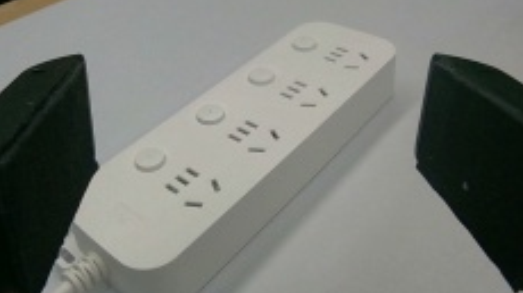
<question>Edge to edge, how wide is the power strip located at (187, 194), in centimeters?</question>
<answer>7.5 centimeters</answer>
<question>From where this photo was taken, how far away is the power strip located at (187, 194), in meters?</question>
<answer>0.224 meters</answer>
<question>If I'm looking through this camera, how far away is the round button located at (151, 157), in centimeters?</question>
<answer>24.5 centimeters</answer>
